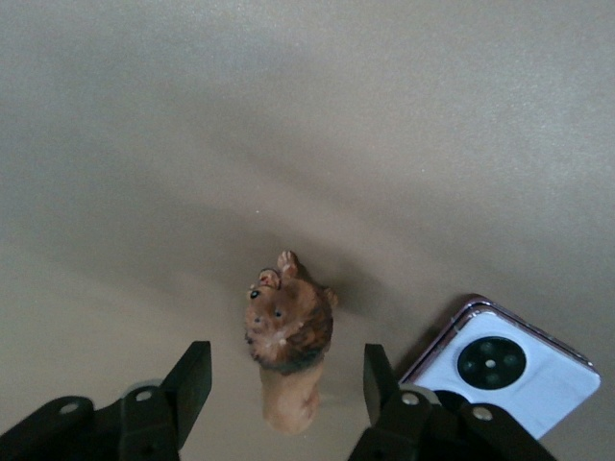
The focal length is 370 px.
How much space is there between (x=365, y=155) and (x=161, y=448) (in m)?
0.134

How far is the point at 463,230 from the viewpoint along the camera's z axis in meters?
0.174

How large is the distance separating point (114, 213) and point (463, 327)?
0.609 ft

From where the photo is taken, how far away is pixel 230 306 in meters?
0.208

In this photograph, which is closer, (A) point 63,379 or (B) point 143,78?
(B) point 143,78

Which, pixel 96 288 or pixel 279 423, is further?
pixel 96 288

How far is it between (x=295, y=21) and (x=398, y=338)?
6.32 inches

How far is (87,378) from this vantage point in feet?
0.800

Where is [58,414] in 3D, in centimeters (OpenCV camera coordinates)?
(-6.9, 4.9, 10.1)

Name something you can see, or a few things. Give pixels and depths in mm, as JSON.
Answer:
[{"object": "lion statue", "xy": [288, 336], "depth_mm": 124}]

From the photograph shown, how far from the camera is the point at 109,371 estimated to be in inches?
9.39

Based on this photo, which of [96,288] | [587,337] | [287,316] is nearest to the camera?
[287,316]

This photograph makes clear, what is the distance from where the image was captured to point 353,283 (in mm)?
191

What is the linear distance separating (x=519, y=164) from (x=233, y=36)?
0.137 meters

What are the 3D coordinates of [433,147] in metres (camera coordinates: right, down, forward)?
(0.054, -0.039, 0.164)

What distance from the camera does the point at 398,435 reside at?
0.296 ft

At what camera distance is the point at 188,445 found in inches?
9.86

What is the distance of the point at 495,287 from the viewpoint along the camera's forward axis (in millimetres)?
181
